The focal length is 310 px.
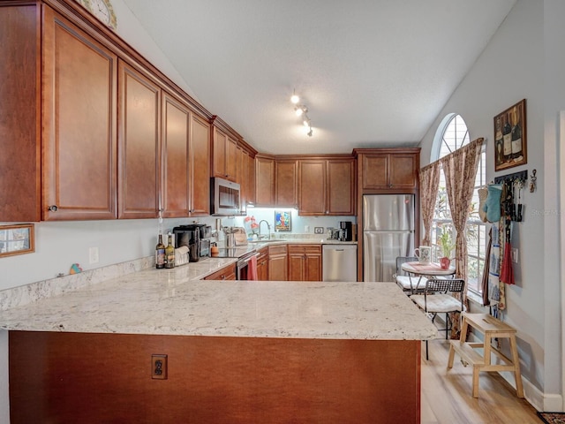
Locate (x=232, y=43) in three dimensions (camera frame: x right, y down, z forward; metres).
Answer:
(-0.48, -1.61, 2.92)

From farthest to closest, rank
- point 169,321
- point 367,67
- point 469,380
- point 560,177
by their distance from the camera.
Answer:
point 367,67
point 469,380
point 560,177
point 169,321

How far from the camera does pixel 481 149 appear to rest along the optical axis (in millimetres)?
2902

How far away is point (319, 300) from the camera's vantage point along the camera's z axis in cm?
153

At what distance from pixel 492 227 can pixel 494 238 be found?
4.2 inches

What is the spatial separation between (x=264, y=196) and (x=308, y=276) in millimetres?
1540

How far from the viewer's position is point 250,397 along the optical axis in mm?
1265

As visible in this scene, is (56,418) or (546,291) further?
(546,291)

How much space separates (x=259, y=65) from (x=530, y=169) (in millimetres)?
2566

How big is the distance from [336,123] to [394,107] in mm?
791

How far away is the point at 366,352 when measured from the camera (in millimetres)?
1254

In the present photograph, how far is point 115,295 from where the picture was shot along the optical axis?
65.9 inches

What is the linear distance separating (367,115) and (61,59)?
3.50 meters

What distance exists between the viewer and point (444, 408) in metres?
2.17

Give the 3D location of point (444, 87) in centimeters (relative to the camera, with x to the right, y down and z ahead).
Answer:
(184, -142, 346)

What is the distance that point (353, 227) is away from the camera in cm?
520

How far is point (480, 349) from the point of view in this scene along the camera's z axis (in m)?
2.95

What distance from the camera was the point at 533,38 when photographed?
2182 millimetres

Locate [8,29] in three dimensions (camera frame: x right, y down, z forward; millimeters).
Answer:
(-1205, -801, 1343)

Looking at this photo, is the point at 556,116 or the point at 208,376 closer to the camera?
the point at 208,376

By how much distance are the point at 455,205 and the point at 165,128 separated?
3001 millimetres

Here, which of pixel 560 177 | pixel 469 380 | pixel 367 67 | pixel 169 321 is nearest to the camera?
pixel 169 321
